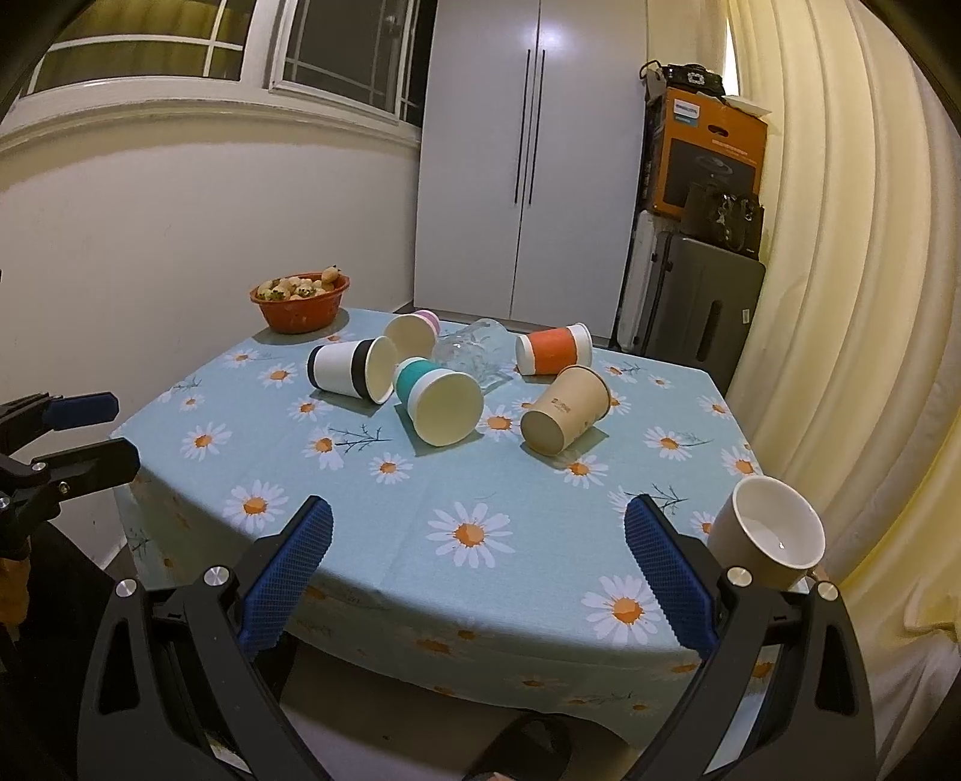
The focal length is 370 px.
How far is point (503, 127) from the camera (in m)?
1.326
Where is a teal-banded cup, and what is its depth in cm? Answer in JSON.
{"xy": [442, 399], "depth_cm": 34.3}
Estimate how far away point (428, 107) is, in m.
1.332
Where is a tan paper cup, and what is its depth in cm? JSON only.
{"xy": [575, 399], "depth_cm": 35.2}
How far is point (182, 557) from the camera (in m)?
0.346
